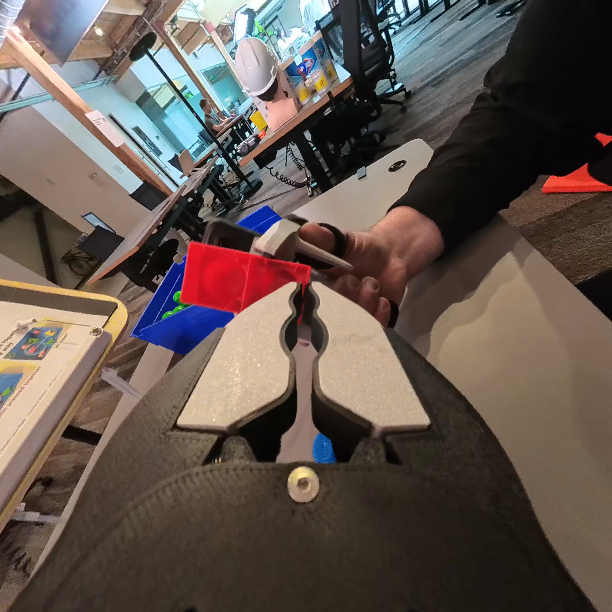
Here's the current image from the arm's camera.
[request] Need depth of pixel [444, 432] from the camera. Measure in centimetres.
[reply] 6.2 cm.
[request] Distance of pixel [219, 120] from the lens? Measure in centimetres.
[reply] 480.3 cm.
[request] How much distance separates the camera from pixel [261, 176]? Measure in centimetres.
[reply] 426.6 cm.
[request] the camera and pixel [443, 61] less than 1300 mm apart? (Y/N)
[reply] N.
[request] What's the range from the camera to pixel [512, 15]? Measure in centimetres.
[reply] 270.7 cm.
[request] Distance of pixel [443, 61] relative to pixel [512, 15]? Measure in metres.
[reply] 0.683 m.
